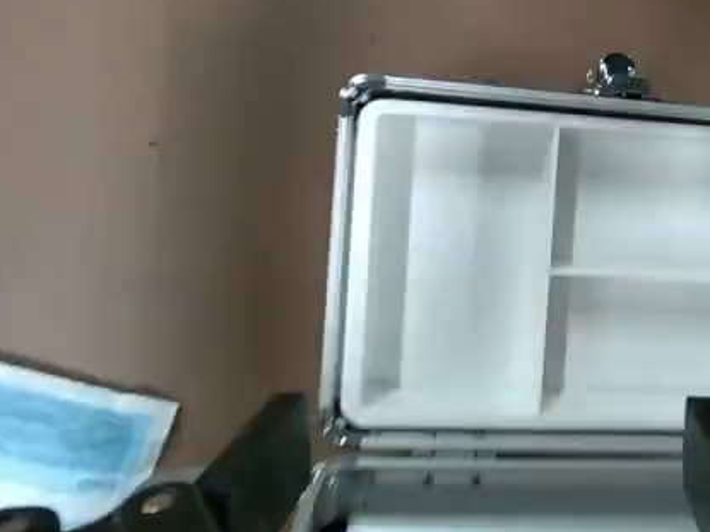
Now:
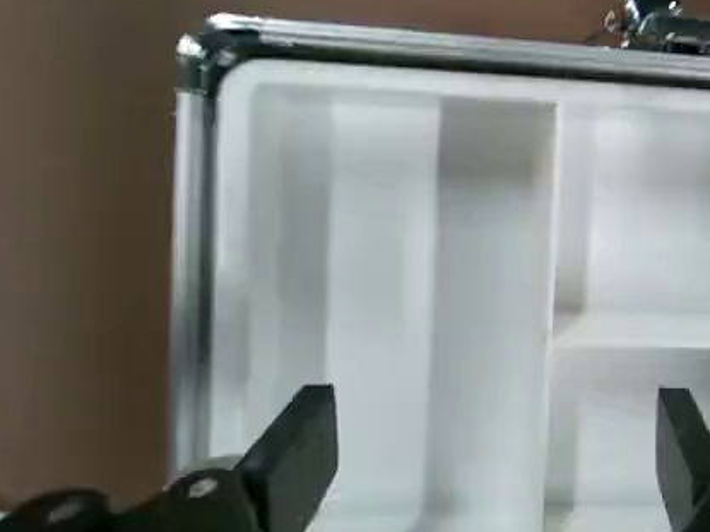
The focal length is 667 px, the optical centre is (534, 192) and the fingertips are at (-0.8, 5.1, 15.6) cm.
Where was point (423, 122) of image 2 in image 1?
[471, 138]
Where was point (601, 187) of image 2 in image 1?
[582, 179]
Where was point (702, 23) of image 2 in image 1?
[645, 80]
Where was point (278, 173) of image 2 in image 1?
[387, 169]
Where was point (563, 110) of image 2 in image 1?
[558, 132]
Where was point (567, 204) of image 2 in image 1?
[560, 189]
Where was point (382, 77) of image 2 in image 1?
[454, 111]
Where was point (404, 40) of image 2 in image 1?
[466, 89]
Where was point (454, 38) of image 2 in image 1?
[494, 88]
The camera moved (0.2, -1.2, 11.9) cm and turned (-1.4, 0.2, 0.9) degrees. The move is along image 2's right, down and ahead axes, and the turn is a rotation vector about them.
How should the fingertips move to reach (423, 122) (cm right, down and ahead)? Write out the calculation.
Same point in image 1: (471, 138)
Lens distortion: small
Without the rotation = (471, 138) rotated by (1.4, -0.2, -0.9) degrees = (468, 123)
Disparity in x = 468 - 423 = 45 px
Pixels from centre = 468 - 534 = -66 px
Depth = (focal length · move right - pixels from centre · move ahead) / disparity = (667 · 0.2 - (-66) · 11.9) / 45 = (133.4 - (-785.4)) / 45 = 918.8 / 45 = 20.4 cm
Right of the camera = (x - centre x) · depth / focal length = (423 - 534) · 20.4 / 667 = -3.4 cm
Down from the camera = (y - centre y) · depth / focal length = (122 - 192) · 20.4 / 667 = -2.1 cm
Offset = (right, down, depth) - fingertips = (-3.4, -2.1, 20.4) - (-0.8, 5.1, 15.6) = (-2.6, -7.2, 4.8) cm
Between the fingers? no
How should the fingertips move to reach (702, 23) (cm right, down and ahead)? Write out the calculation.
Same point in image 1: (645, 80)
Lens distortion: small
Without the rotation = (645, 80) rotated by (1.4, -0.2, -0.9) degrees = (641, 62)
Disparity in x = 641 - 702 = -61 px
Pixels from centre = 641 - 534 = 107 px
Depth = (focal length · move right - pixels from centre · move ahead) / disparity = (667 · 0.2 - 107 · 11.9) / (-61) = (133.4 - 1273.3) / (-61) = -1139.9 / (-61) = 18.7 cm
Right of the camera = (x - centre x) · depth / focal length = (702 - 534) · 18.7 / 667 = 4.7 cm
Down from the camera = (y - centre y) · depth / focal length = (23 - 192) · 18.7 / 667 = -4.7 cm
Offset = (right, down, depth) - fingertips = (4.7, -4.7, 18.7) - (-0.8, 5.1, 15.6) = (5.5, -9.8, 3.1) cm
Between the fingers? no
